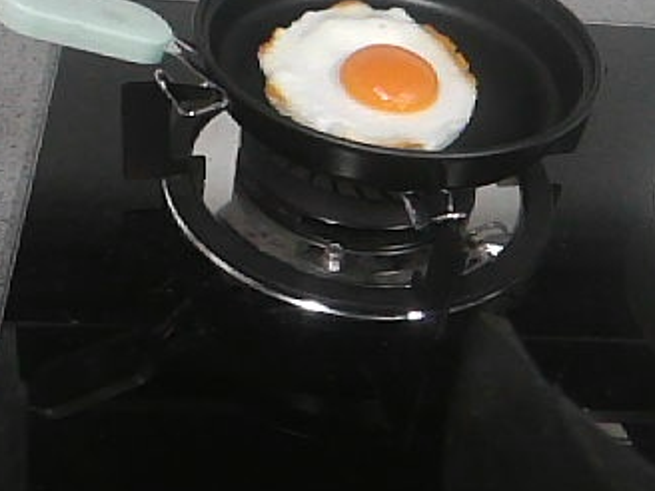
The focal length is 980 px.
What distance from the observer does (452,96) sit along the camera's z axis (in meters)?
0.393

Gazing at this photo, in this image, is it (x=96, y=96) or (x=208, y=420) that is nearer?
(x=208, y=420)

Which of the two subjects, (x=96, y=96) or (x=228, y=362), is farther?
(x=96, y=96)

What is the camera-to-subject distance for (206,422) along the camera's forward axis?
0.349 m

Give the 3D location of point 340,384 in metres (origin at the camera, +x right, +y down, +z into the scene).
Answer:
(0.005, 0.052, 0.370)

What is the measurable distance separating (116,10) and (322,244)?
0.126 m

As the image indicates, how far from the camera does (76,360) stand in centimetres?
36.1

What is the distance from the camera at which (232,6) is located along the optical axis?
16.44 inches

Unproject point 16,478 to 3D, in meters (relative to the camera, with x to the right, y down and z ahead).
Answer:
(-0.036, 0.027, 0.113)

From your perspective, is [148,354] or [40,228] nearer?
[148,354]

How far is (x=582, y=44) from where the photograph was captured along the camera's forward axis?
41.2 centimetres

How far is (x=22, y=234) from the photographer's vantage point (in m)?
0.409

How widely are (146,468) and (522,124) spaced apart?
202 millimetres

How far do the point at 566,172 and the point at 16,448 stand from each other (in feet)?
1.360

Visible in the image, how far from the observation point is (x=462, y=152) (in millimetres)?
340

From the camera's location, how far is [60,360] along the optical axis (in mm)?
360

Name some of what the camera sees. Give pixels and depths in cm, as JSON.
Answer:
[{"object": "black frying pan", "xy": [522, 74], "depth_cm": 42.7}]

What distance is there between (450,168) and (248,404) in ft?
0.365
